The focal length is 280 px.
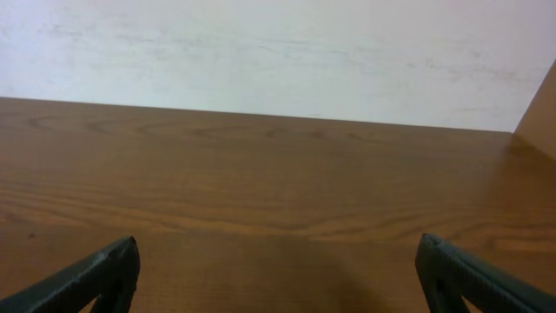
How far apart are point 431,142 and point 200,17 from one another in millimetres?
514

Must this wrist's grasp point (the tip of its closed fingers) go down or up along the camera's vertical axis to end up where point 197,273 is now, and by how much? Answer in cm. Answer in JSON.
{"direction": "down", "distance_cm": 8.1}

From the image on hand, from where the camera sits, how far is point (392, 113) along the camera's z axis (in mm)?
618

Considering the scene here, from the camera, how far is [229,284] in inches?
10.52

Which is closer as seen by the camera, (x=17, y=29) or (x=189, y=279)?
(x=189, y=279)

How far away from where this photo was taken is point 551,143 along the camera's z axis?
55.2 cm

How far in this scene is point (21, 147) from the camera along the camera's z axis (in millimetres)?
440

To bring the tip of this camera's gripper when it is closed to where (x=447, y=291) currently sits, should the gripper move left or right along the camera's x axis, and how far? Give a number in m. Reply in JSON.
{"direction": "right", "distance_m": 0.051}

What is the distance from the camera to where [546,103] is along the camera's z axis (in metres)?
0.566

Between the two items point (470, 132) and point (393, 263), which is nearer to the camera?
point (393, 263)

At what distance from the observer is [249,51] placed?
55.6 centimetres

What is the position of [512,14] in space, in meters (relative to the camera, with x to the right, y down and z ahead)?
(0.438, -0.260, 0.516)

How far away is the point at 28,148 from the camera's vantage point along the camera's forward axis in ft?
1.448

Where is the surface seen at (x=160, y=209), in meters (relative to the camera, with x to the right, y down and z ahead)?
(-0.142, 0.066, 0.347)

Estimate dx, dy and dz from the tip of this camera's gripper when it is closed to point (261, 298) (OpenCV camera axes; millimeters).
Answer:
(-12, 97, 163)

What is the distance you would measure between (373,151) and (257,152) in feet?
0.692

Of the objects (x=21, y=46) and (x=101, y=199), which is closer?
(x=101, y=199)

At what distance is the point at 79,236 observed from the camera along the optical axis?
0.301 meters

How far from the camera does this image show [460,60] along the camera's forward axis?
0.559m

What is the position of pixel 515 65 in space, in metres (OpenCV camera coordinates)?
(0.483, -0.180, 0.562)

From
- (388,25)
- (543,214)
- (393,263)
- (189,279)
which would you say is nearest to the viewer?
(189,279)

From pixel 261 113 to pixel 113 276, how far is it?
555 millimetres

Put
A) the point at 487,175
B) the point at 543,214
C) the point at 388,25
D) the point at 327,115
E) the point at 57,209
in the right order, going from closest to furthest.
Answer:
1. the point at 57,209
2. the point at 543,214
3. the point at 487,175
4. the point at 388,25
5. the point at 327,115

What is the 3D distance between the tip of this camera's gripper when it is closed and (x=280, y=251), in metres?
0.221

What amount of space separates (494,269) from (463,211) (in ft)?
1.250

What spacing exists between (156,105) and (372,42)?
0.466 meters

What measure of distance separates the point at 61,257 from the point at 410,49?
0.632 m
